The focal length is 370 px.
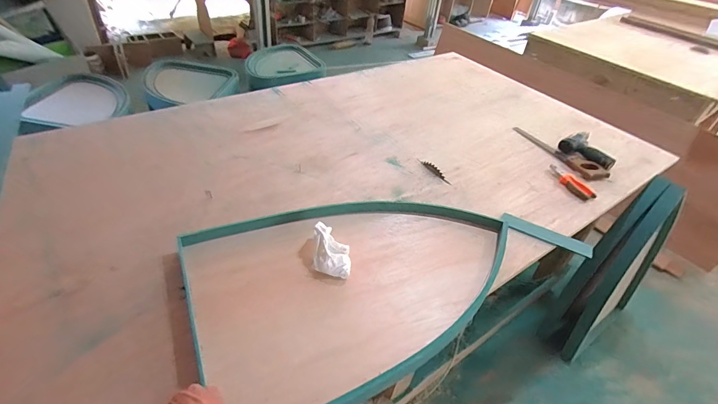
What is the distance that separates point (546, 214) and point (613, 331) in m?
1.07

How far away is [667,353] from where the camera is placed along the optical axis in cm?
172.1

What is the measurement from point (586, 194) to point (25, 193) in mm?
1598

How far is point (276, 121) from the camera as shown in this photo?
1.34m

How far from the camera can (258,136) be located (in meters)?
1.27

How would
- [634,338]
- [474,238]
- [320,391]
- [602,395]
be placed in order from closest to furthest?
[320,391]
[474,238]
[602,395]
[634,338]

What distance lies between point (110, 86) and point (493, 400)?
2.43 m

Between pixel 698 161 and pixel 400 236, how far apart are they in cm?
199.6

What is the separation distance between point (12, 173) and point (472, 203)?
1306mm

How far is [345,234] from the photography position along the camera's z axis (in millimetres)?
938

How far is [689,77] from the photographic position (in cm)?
209.2

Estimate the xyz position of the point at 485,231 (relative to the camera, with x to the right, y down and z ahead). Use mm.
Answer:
(345, 80, 1009)

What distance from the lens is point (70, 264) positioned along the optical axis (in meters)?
0.84

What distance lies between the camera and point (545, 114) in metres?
1.59

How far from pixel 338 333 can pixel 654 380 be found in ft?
5.48

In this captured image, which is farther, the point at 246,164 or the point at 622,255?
the point at 622,255

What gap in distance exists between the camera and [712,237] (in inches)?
78.88

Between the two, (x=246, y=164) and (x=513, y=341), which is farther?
(x=513, y=341)

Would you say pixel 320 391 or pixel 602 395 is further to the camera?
pixel 602 395

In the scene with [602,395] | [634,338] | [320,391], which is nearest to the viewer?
[320,391]

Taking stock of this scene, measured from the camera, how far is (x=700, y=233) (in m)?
2.04

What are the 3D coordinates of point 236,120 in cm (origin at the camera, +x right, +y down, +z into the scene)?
(-42.7, -28.3, 129.3)

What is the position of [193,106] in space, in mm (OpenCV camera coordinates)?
(-584, -336, 1307)
